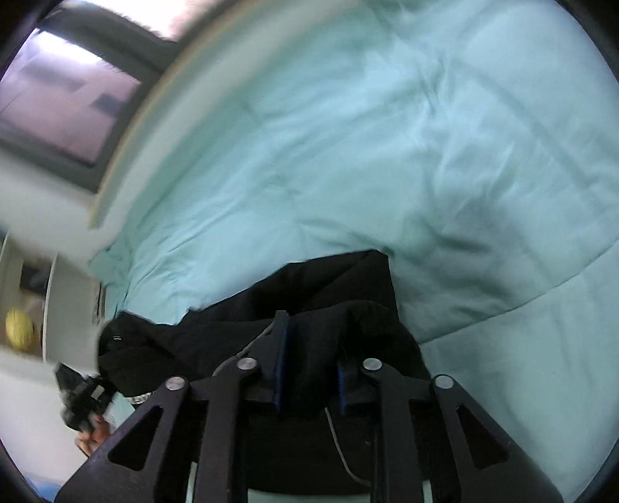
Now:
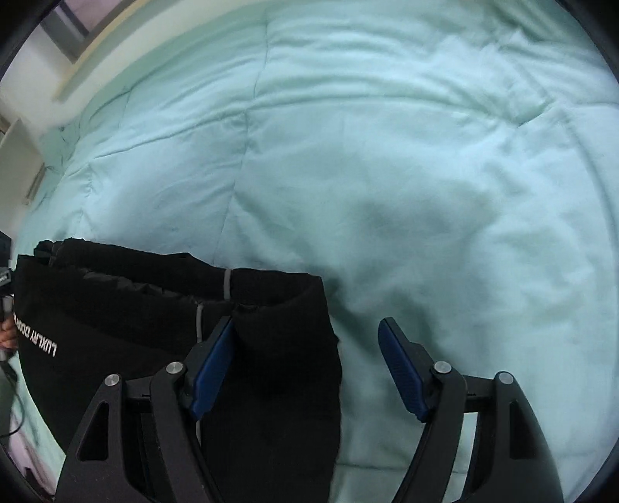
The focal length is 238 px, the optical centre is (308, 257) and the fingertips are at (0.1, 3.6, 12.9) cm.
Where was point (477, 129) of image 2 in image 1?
[412, 113]
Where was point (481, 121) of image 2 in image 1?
[411, 105]
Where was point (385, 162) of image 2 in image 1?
[374, 166]
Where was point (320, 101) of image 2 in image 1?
[323, 149]
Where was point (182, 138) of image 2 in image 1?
[244, 208]
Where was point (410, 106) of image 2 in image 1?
[370, 125]
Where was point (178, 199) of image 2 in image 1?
[266, 242]
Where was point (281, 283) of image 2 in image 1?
[351, 257]
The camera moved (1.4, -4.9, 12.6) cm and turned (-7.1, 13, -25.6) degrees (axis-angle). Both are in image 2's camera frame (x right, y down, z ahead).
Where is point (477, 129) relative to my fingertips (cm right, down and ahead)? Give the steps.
Same point in image 1: (412, 113)
Lens distortion: too large to triangulate
Depth ≈ 13.9 cm
Right of the camera ≈ 14.1 cm
Down from the camera ≈ -10.7 cm
From the fingertips = (right, down, depth) − fingertips = (14.1, -10.7, 13.9) − (0.1, 3.6, 12.9) = (14.0, -14.3, 1.0) cm
Between the fingers? no
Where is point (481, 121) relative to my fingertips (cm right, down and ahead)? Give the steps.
Same point in image 1: (411, 105)
Lens distortion: too large to triangulate
Depth ≈ 14.0 cm
Right of the camera ≈ 15.1 cm
Down from the camera ≈ -11.9 cm
From the fingertips = (right, down, depth) − fingertips = (15.1, -11.9, 14.0) − (0.1, 3.6, 12.9) = (15.0, -15.5, 1.1) cm
Between the fingers? no
